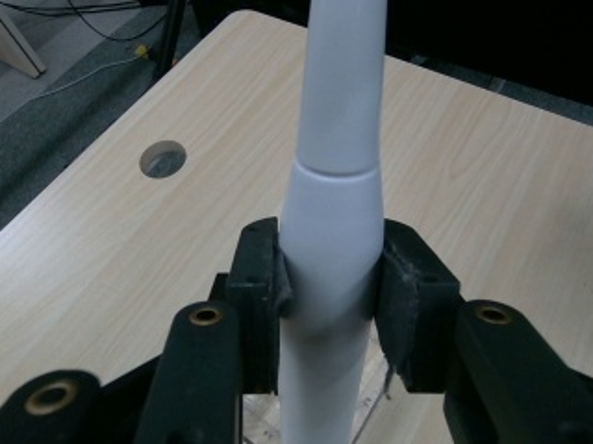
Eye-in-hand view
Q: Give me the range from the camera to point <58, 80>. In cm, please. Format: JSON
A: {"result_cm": 142.6}
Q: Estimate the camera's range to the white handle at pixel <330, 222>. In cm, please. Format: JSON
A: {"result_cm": 8.3}
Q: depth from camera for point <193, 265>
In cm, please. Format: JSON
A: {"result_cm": 35.6}
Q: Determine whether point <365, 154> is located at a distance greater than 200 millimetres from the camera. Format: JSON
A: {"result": false}
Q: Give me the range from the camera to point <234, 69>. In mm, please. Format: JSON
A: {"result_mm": 474}
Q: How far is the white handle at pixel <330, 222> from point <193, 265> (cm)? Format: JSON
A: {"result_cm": 29.3}
